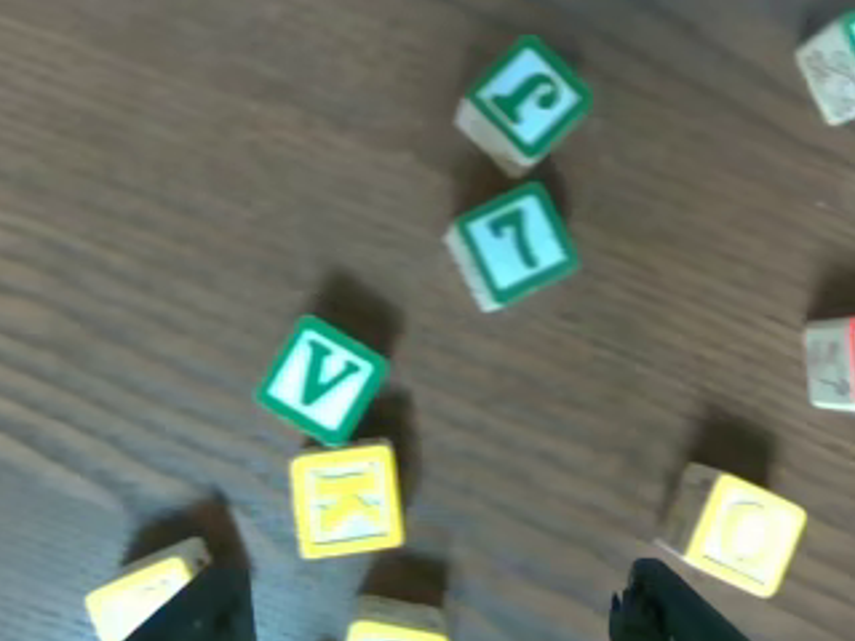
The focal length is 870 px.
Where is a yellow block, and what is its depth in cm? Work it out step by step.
Location: (746, 538)
Endpoints: (726, 582), (765, 491)
Span in the image = sqrt((765 - 726)^2 + (582 - 491)^2) = 99 px
Physical span ≈ 3.0 cm
Distance from the camera = focal length * physical span / span in the image = 870 * 3.0 / 99 = 26.4 cm
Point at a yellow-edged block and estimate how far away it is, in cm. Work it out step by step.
Location: (348, 511)
Endpoints: (296, 508), (399, 493)
Span in the image = sqrt((399 - 296)^2 + (508 - 493)^2) = 104 px
Physical span ≈ 3.1 cm
Distance from the camera = focal length * physical span / span in the image = 870 * 3.1 / 104 = 25.9 cm
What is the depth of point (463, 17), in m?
0.301
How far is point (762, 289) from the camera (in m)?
0.301
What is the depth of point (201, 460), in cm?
28.4
